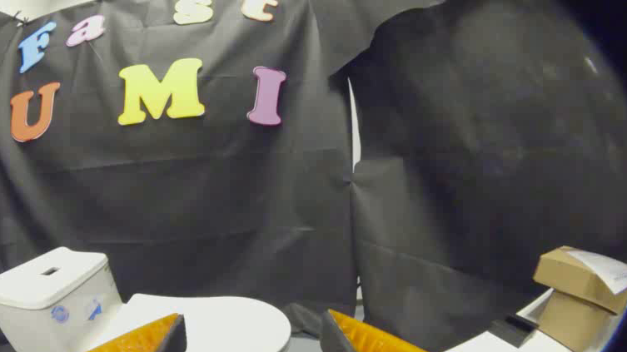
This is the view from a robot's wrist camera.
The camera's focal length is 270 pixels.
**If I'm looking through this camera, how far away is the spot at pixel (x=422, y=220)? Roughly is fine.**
Estimated at 77 centimeters.

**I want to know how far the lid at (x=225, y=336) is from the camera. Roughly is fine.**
45 centimeters from the camera.

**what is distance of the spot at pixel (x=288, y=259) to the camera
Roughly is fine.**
Its depth is about 116 centimeters.

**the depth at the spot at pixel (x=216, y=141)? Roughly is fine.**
The camera is 109 centimeters from the spot at pixel (x=216, y=141).

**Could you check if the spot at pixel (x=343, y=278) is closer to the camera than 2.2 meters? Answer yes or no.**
yes

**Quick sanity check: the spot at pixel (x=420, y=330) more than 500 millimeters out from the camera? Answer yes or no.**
yes

